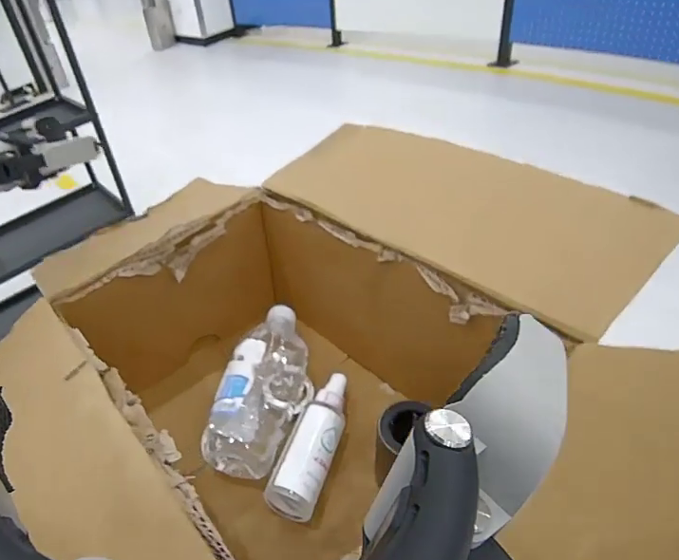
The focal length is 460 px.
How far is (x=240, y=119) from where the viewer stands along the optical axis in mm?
2718

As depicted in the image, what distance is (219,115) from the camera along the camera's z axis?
2.803 meters

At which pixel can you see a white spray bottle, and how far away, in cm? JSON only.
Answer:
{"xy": [311, 442], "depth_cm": 35.9}

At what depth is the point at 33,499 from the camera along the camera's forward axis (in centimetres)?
22.9

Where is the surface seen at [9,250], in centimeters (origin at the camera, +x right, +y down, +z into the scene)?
(-107.1, -9.7, 129.3)

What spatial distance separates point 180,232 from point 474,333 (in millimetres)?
260

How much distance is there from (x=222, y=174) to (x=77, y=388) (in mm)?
2058

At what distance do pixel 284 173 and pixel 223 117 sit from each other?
2.583 metres

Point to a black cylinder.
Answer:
(397, 428)

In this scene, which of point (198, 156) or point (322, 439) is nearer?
point (322, 439)

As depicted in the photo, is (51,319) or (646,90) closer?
(51,319)

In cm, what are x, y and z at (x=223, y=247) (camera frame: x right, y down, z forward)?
(-11.8, -3.0, 43.6)

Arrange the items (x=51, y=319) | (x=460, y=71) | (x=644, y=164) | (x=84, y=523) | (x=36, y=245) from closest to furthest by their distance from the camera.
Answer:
(x=84, y=523)
(x=51, y=319)
(x=36, y=245)
(x=644, y=164)
(x=460, y=71)

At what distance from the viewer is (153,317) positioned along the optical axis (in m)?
0.410

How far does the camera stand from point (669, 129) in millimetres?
2203

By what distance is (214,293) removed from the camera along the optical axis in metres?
0.452

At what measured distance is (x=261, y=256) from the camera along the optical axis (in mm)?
478

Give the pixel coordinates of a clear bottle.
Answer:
(256, 398)

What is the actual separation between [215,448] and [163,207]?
0.247m

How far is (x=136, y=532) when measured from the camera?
209 mm
